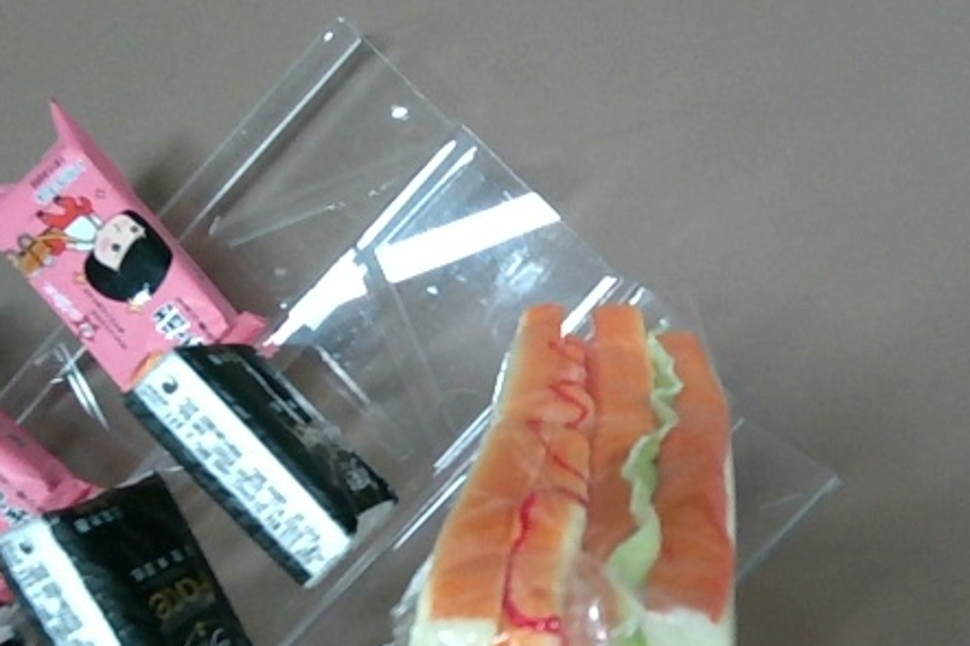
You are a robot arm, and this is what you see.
Give the true size of the small black packet @ (217, 404) along its longest axis.
About 0.072 m, I think.
